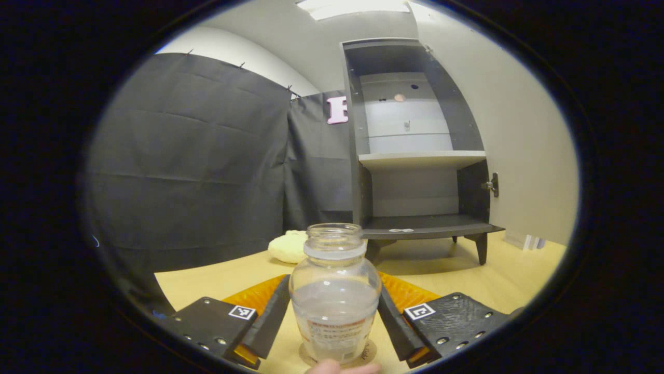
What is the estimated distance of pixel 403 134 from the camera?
0.647m

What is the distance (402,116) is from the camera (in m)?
0.646

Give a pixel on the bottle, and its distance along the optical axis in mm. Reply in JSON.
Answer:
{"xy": [334, 296], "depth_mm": 77}

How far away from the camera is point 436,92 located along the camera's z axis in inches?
22.30

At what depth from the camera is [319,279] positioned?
84 mm

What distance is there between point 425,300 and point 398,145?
0.695 m

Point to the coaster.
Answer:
[365,356]

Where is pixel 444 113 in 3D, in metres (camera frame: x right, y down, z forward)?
(0.528, -0.401, 0.563)

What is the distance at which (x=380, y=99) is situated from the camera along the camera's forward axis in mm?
678

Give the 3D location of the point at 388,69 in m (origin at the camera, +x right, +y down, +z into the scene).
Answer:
(0.311, -0.732, 0.627)

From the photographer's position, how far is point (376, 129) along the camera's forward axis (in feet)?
2.238

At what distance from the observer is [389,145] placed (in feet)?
2.183

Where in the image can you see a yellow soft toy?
[288,246]

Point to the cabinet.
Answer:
(415, 151)

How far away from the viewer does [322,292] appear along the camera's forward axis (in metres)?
0.078
